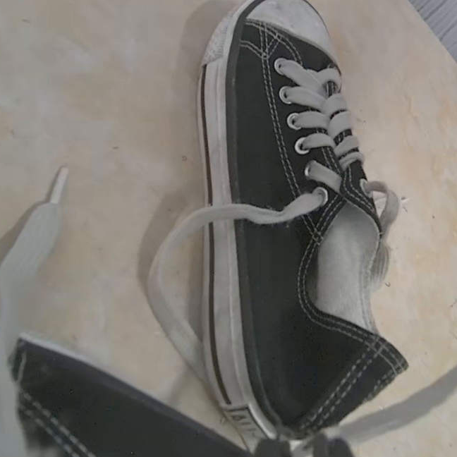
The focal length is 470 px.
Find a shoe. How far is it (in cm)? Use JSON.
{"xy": [293, 355], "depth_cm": 18.7}
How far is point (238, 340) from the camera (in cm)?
18.2
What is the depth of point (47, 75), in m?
0.201
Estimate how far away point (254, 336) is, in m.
0.181
